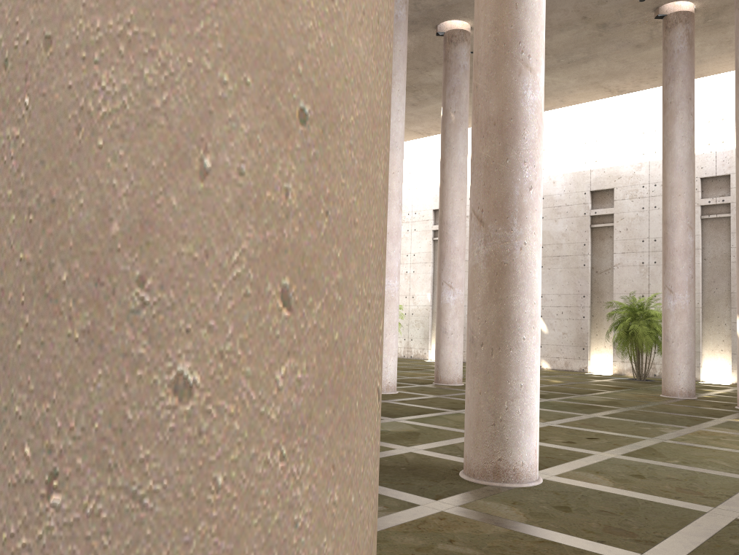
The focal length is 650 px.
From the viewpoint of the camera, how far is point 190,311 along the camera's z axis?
82 centimetres

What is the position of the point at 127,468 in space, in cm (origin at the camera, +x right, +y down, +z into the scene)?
(-29, 23, 79)

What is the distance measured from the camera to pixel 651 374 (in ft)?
79.3

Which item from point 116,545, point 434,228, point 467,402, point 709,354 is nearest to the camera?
point 116,545

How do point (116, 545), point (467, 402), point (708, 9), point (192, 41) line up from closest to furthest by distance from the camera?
point (116, 545)
point (192, 41)
point (467, 402)
point (708, 9)

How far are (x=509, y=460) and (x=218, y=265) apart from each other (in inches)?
250

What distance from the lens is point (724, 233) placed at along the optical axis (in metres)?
23.1

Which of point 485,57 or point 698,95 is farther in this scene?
point 698,95

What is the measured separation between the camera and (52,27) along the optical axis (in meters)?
0.82

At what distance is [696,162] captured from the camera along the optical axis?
2369cm

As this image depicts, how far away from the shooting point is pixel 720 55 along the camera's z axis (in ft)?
67.4

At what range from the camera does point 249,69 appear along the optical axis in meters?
0.87

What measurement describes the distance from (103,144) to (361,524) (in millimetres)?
678

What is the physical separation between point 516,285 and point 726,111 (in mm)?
20705

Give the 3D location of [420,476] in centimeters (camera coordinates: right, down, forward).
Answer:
(54, 214, 694)

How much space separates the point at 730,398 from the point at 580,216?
36.5 feet

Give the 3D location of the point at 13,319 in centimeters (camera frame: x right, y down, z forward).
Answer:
(-44, 5, 80)

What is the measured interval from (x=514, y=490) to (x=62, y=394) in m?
6.31

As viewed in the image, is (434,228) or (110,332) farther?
(434,228)

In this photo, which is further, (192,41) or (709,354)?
(709,354)

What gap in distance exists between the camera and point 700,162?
929 inches

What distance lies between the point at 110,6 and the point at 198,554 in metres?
0.70

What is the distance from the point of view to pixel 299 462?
894 mm
